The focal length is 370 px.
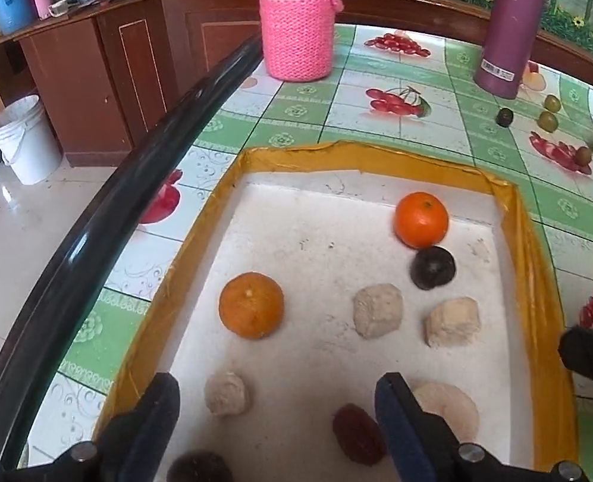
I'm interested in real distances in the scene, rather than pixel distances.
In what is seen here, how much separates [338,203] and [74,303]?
180mm

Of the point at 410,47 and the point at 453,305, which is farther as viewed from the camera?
the point at 410,47

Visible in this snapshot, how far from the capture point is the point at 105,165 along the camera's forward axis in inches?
58.14

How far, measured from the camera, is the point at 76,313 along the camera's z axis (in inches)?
7.22

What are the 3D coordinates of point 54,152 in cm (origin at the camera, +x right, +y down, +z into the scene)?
(-115.8, -46.9, 145.9)

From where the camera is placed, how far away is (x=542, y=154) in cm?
31.5

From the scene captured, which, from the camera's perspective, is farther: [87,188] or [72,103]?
[87,188]

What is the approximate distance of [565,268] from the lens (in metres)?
0.218

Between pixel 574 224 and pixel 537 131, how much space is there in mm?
154

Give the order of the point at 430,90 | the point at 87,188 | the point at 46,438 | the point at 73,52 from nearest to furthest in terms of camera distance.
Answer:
the point at 46,438
the point at 430,90
the point at 73,52
the point at 87,188

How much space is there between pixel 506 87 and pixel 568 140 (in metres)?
0.103

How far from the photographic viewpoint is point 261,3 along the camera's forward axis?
0.316m

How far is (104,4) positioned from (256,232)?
1.306m

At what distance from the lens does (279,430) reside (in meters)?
0.151

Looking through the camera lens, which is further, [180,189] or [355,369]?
[180,189]

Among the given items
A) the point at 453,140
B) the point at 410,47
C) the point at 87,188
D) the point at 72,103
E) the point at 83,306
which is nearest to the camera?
the point at 83,306

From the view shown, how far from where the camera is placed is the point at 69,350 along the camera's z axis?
170 mm

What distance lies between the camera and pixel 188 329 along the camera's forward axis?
181 millimetres

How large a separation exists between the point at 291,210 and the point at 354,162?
51mm

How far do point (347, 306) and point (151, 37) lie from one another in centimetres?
132.3

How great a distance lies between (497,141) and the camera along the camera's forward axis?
1.038 ft

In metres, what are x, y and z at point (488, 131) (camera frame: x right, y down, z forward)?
(0.197, -0.117, 0.329)

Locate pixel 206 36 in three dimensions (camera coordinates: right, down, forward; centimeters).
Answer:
(-30.8, -74.4, 114.0)
